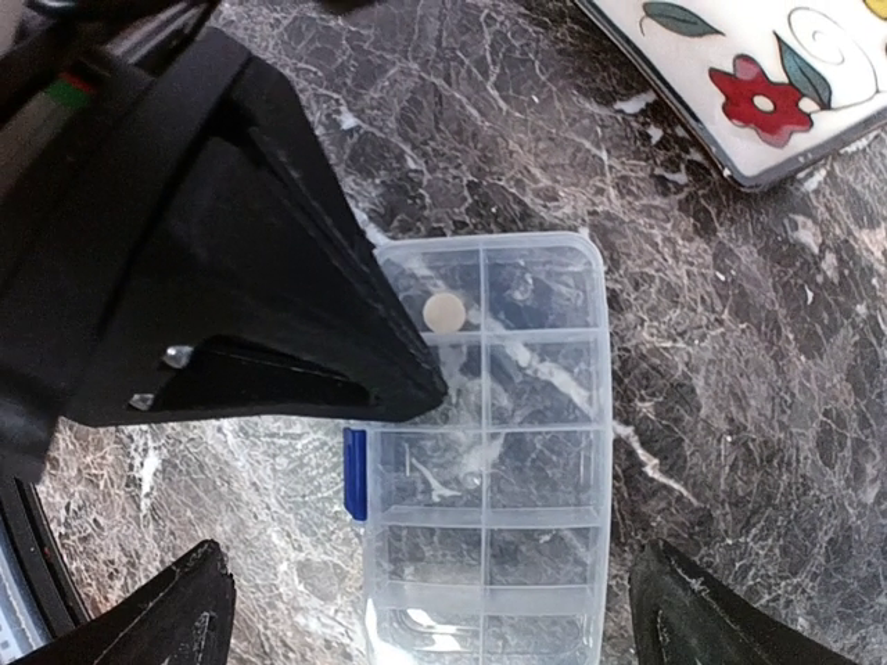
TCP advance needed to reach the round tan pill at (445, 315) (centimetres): 6.8
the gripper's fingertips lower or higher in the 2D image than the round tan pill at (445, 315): lower
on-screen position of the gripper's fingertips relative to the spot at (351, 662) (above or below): above
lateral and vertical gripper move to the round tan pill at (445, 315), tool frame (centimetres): right: 0.4, up: 3.1
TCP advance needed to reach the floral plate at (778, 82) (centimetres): 8.8
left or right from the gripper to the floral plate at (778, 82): right
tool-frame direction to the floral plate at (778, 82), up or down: up
